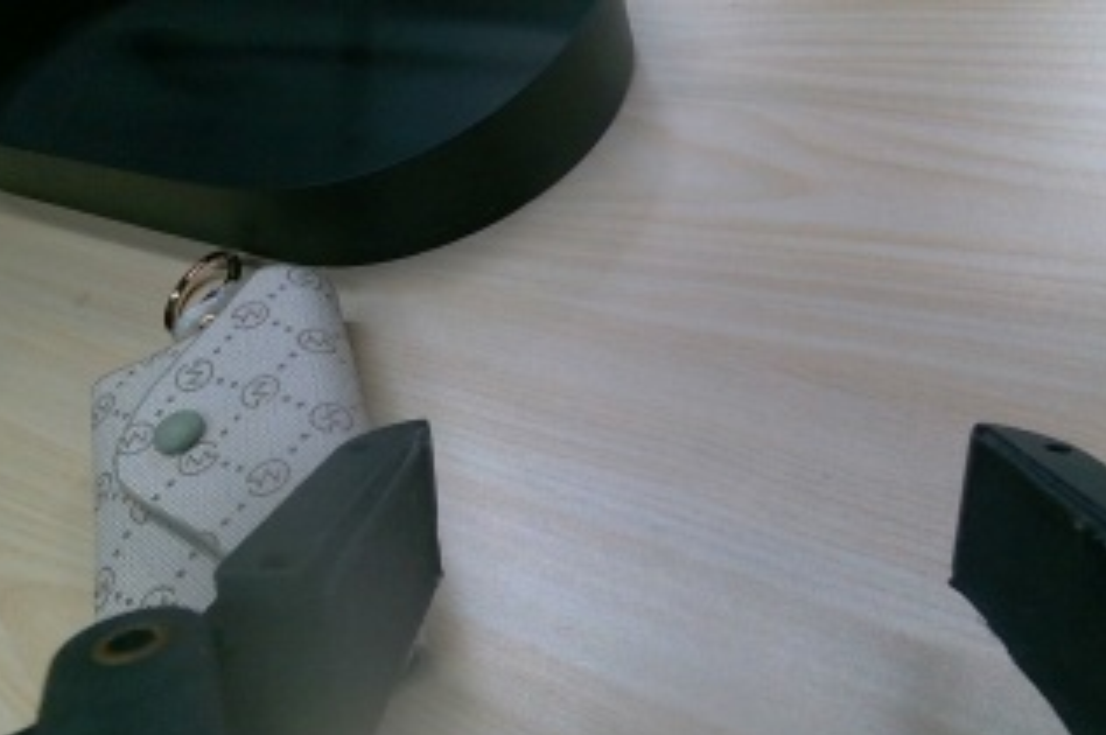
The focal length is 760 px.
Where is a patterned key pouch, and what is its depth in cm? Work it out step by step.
Pixel: (211, 449)
Edges: (98, 555), (334, 292)
Apparent size = sqrt((334 - 98)**2 + (555 - 292)**2) = 353 px
Real size ~ 7.7 cm
Distance from the camera = focal length * real size / apparent size = 760 * 7.7 / 353 = 16.6 cm
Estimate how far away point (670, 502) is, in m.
0.157
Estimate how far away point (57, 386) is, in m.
0.217
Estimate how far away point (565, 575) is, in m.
0.154
